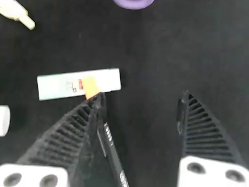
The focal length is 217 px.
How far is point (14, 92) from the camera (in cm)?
16.0
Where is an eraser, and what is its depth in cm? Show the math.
Pixel: (78, 84)
Edge pixels: (38, 88), (120, 80)
Size in pixels = √((120 − 38)² + (88 − 80)²) = 82 px
True size ≈ 6.2 cm
Distance = focal length × true size ÷ size in pixels = 217 × 6.2 ÷ 82 = 16.4 cm
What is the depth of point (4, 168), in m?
0.076
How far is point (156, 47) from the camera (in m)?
0.193
